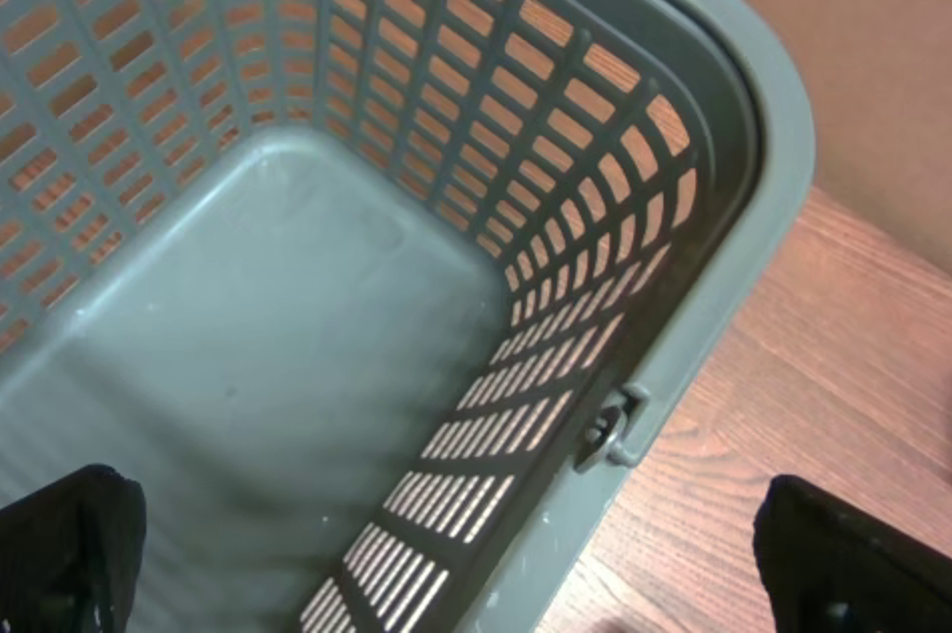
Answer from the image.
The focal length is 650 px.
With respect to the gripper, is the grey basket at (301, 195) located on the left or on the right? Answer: left
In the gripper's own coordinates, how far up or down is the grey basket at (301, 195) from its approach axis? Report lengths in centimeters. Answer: down: 8.2
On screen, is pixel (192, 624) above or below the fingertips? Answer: below
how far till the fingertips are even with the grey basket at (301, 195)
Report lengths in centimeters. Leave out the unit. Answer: 37.0
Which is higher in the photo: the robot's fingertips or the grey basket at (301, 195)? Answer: the grey basket at (301, 195)
